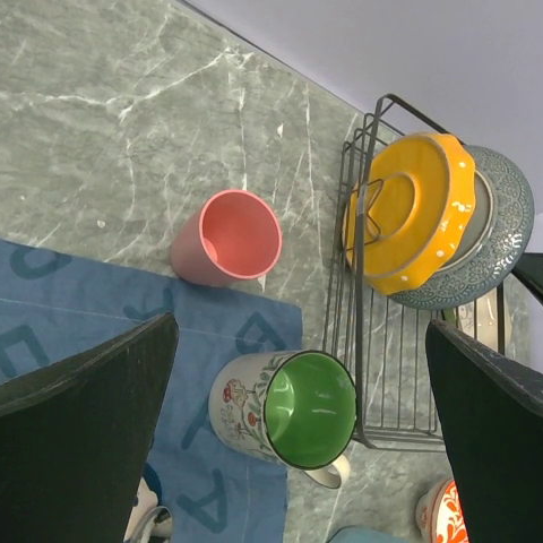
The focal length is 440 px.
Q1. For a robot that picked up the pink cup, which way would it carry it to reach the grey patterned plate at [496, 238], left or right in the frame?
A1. Right.

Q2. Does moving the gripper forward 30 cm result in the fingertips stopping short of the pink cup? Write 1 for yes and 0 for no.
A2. 0

